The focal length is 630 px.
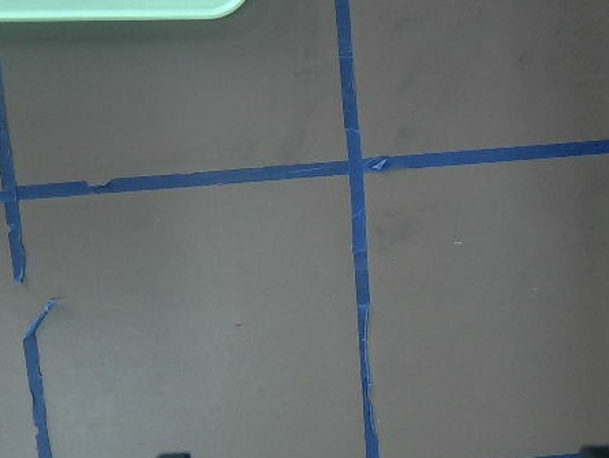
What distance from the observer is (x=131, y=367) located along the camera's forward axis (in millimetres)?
470

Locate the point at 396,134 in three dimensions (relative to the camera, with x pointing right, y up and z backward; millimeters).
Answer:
(66, 67, -451)

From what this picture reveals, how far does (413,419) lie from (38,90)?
359 millimetres

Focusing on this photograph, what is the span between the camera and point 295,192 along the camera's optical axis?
0.46m

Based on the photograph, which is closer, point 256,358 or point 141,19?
point 141,19

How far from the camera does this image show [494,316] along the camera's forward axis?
18.38 inches

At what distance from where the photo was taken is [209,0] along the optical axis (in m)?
0.44

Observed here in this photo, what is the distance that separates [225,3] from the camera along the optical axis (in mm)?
438

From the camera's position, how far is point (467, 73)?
0.45 metres

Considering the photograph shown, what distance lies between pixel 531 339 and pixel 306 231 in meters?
0.19

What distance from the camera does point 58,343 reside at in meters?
0.47

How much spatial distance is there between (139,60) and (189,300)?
172 millimetres

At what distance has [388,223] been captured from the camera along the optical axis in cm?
45.8

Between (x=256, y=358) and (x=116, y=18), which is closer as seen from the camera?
(x=116, y=18)

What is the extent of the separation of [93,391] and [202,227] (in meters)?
0.15

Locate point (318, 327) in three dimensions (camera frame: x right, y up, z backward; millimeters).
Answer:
(11, -73, -467)

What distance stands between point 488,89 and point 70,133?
0.971 ft

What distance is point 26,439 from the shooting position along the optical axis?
1.562ft

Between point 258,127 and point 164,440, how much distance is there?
24.2cm

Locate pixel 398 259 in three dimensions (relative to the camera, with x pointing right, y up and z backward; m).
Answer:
(0.069, -0.022, -0.462)
